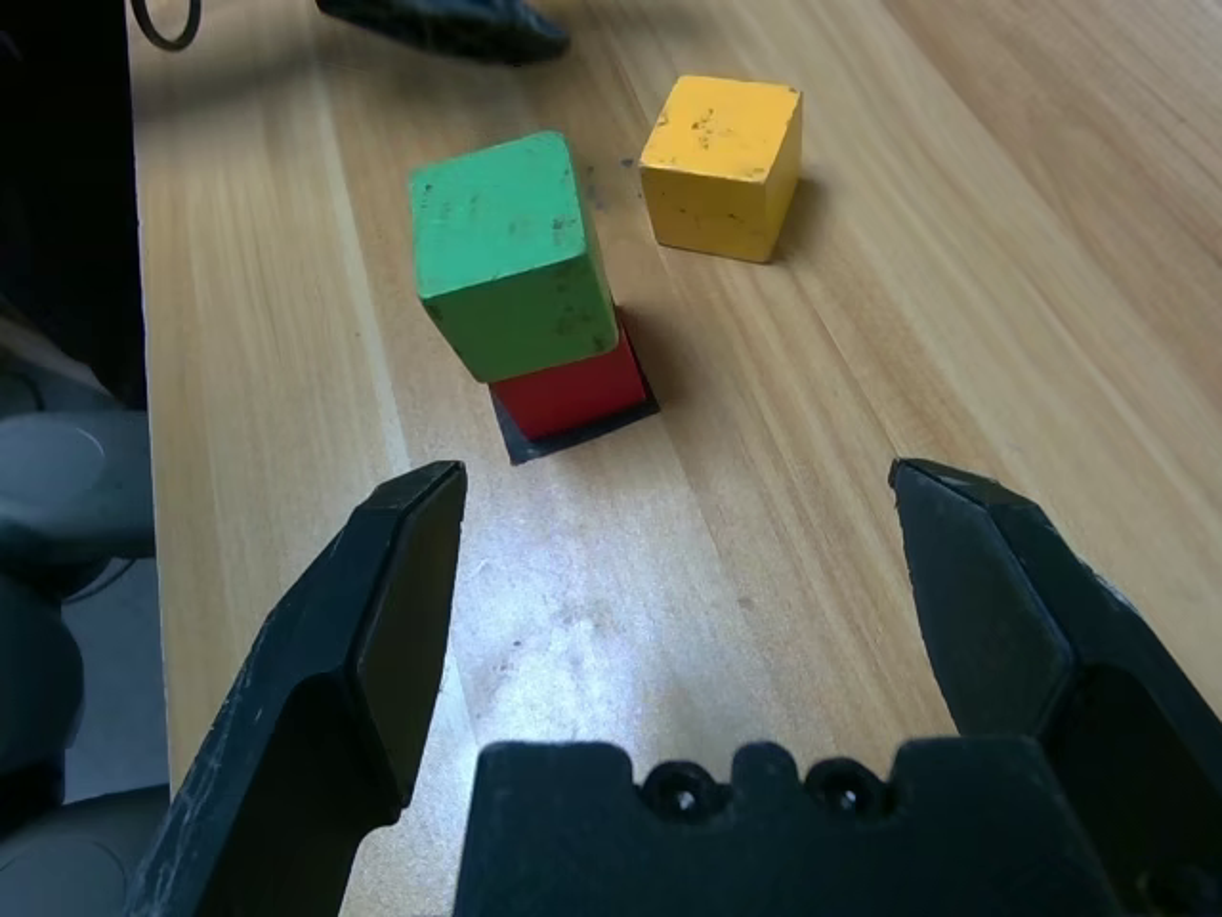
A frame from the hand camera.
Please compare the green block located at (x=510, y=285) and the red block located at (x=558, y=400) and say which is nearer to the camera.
green block
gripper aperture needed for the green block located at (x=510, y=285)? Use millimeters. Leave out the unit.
41
